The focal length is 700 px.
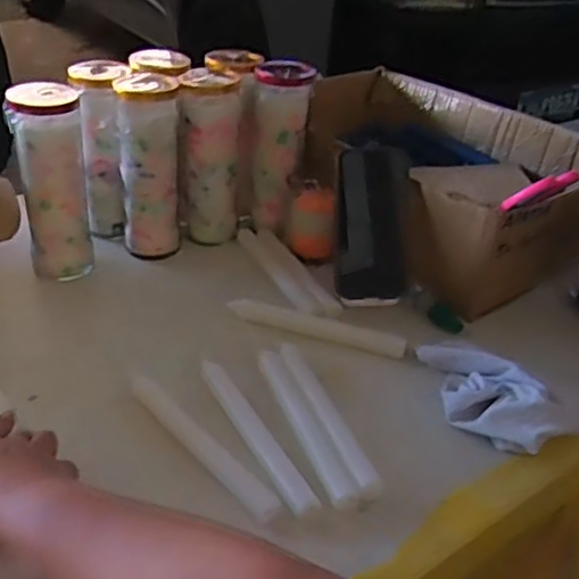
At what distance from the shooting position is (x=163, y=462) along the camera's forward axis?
1.886ft

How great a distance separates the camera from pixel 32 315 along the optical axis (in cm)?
76.4

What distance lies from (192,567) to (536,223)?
0.560 metres

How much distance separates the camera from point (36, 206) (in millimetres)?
767

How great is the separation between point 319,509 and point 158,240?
429 millimetres

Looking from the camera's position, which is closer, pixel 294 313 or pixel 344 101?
pixel 294 313

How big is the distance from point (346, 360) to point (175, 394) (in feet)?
0.562

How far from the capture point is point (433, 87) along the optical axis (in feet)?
3.657

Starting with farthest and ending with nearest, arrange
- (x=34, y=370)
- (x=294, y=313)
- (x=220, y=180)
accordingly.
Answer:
1. (x=220, y=180)
2. (x=294, y=313)
3. (x=34, y=370)

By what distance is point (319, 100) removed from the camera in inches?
48.53

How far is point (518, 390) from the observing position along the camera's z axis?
65.6 centimetres

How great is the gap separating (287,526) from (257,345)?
22.5 centimetres

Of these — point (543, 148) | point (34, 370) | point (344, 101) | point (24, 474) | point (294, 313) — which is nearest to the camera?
point (24, 474)

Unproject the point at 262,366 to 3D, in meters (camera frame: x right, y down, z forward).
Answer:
(-0.027, 0.076, 0.687)

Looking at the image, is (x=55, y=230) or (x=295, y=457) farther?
(x=55, y=230)

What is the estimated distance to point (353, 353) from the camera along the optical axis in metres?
0.710

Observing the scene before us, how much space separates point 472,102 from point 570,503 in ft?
2.095

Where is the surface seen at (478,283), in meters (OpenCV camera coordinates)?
(0.206, -0.006, 0.778)

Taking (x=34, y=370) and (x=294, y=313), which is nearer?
(x=34, y=370)

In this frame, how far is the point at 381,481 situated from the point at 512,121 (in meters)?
0.665

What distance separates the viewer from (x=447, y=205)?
76.2 centimetres

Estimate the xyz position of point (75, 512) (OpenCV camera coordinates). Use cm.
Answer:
(-12.8, 13.4, 41.4)

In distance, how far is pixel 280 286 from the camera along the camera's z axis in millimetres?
808
